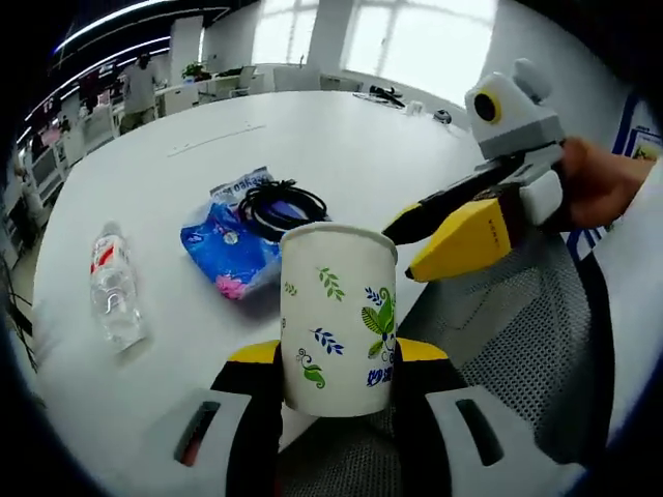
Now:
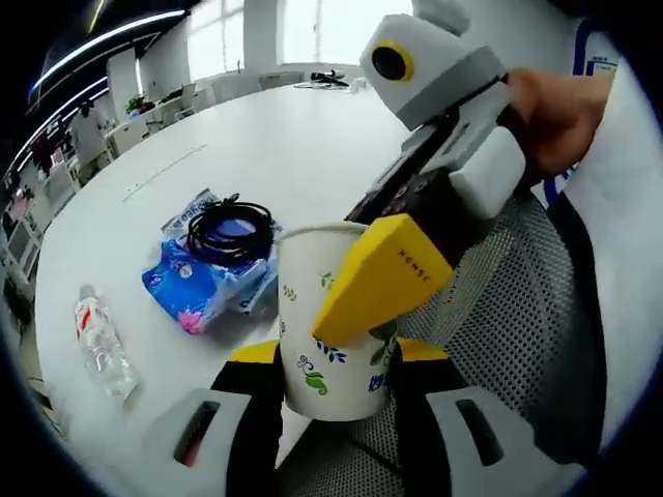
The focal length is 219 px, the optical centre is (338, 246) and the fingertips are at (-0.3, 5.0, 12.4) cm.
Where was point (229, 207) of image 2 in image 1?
[285, 190]
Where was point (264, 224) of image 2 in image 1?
[318, 214]
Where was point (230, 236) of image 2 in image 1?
[287, 216]
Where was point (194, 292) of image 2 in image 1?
[237, 260]
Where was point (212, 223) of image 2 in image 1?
[267, 200]
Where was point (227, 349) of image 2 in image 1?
[258, 325]
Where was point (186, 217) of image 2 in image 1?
[239, 188]
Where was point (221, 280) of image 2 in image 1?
[273, 255]
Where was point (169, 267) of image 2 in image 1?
[212, 230]
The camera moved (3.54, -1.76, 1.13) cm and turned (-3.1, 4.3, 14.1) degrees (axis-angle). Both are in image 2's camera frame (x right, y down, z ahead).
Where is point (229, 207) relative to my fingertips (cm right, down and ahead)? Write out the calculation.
Same point in image 1: (285, 190)
Lens distortion: too large to triangulate
Depth by eye ≈ 27.0 cm
Right of the camera ≈ -14.9 cm
Down from the camera ≈ -5.3 cm
From the fingertips = (right, down, depth) - fingertips = (-14.9, -5.3, 27.0) - (-0.3, 5.0, 12.4) = (-14.6, -10.3, 14.6) cm
Between the fingers? no
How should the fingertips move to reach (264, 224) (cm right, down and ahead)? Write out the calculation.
Same point in image 1: (318, 214)
Lens distortion: too large to triangulate
Depth by eye ≈ 25.7 cm
Right of the camera ≈ -9.0 cm
Down from the camera ≈ -2.7 cm
From the fingertips = (right, down, depth) - fingertips = (-9.0, -2.7, 25.7) - (-0.3, 5.0, 12.4) = (-8.7, -7.7, 13.3) cm
Between the fingers? no
